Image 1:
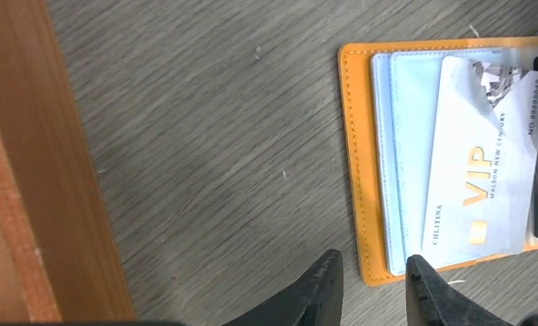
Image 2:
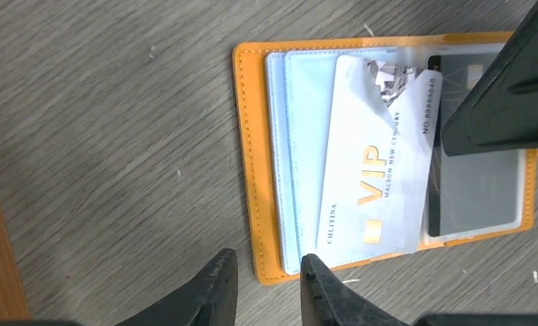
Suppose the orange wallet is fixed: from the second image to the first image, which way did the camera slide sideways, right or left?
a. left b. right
a. left
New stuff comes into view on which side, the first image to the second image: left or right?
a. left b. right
b. right
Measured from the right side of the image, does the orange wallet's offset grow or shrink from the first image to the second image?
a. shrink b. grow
b. grow
